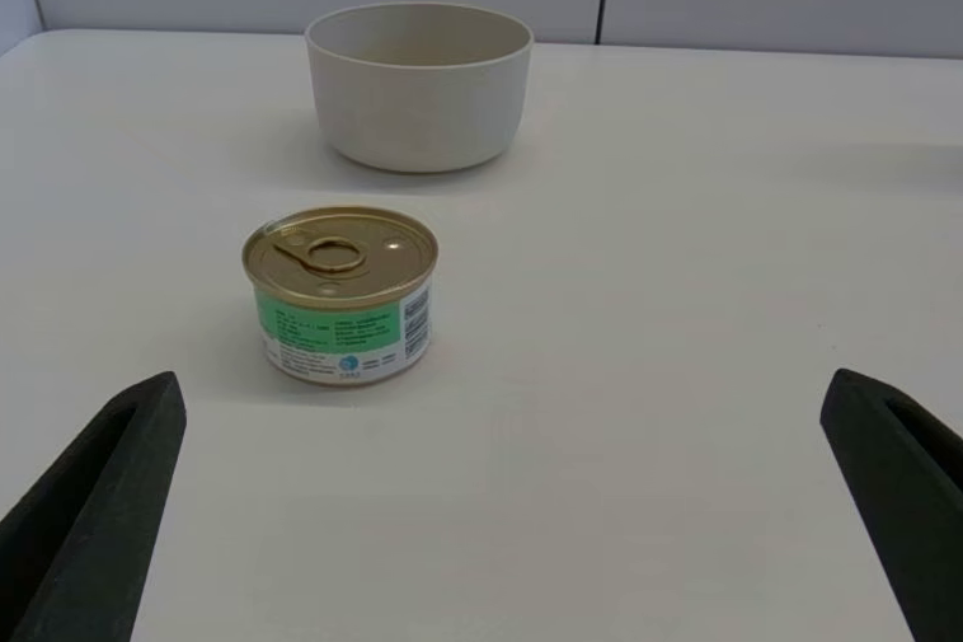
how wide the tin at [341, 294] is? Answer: ~60 mm
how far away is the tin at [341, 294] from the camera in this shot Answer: ~272 mm
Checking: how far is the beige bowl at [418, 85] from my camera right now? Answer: ~372 mm
